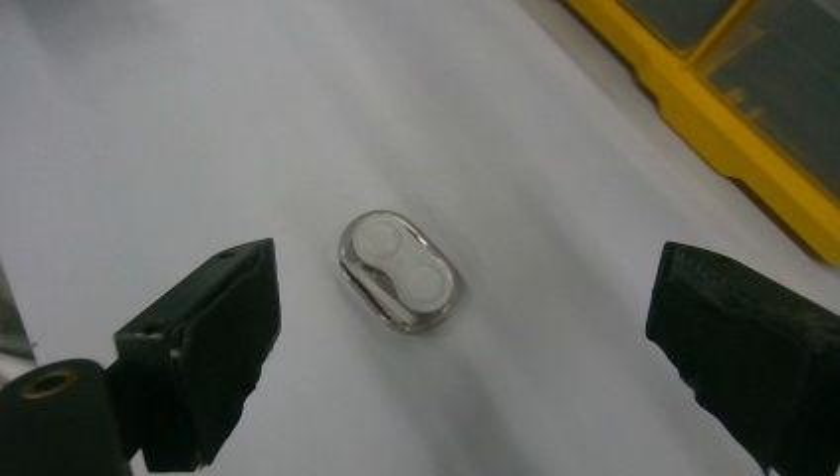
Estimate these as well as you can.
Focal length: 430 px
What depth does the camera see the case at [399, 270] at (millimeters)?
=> 204
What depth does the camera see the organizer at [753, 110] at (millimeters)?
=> 225
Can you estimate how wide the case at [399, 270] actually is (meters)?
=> 0.039
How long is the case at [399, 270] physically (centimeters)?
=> 6.3
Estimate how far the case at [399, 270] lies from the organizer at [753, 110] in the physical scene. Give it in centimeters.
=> 20.4
